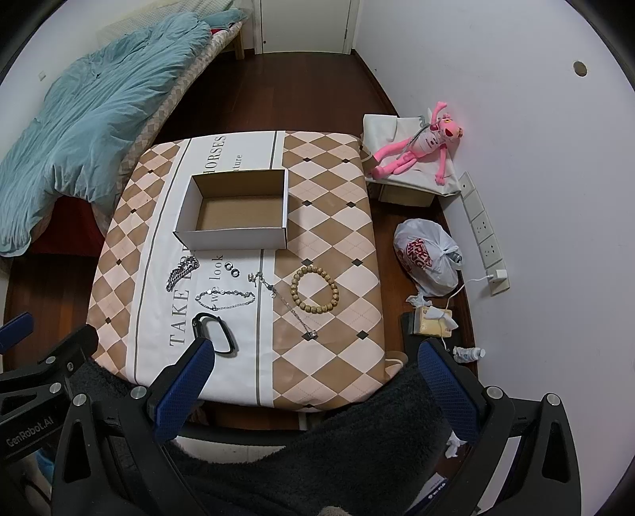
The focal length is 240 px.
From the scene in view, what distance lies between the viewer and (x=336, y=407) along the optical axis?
0.336 metres

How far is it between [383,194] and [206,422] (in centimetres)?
103.3

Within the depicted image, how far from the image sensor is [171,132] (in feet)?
3.745

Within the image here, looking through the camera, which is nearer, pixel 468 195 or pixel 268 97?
pixel 468 195

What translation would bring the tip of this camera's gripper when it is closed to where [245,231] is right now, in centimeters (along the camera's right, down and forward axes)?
(-10.3, -9.3, 21.8)

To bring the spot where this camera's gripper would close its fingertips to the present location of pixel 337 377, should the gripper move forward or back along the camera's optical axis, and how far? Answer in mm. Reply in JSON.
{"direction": "forward", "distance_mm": 214}

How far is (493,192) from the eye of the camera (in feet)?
1.977

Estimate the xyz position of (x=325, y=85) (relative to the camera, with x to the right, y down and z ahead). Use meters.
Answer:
(0.075, -1.327, 1.399)

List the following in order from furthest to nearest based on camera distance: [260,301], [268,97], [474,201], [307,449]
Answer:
[268,97], [474,201], [260,301], [307,449]

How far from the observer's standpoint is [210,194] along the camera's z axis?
0.432 meters

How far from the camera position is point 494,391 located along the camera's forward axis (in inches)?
2.39

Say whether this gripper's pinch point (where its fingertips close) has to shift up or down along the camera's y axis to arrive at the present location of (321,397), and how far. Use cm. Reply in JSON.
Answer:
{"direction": "down", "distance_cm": 15.4}

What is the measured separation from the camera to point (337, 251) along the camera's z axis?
417mm

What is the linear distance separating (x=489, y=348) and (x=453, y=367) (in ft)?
2.675

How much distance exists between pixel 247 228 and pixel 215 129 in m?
1.203

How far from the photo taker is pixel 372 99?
136.8 cm

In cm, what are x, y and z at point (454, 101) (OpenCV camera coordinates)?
(53.8, -64.9, 66.4)

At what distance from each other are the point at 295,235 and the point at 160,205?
30.6 centimetres

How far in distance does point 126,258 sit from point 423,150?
101.4 centimetres

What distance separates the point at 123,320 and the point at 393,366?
1.625 ft

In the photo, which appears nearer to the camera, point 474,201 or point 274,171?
point 274,171

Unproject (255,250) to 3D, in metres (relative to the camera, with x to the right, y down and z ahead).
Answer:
(-0.102, -0.033, 0.409)

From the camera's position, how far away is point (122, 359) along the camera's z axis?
12.39 inches

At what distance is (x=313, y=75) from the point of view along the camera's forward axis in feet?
4.805

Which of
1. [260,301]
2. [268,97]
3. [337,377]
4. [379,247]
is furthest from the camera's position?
[268,97]

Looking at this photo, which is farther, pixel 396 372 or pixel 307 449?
pixel 396 372

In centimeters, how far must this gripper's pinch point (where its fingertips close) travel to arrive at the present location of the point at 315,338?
24.3
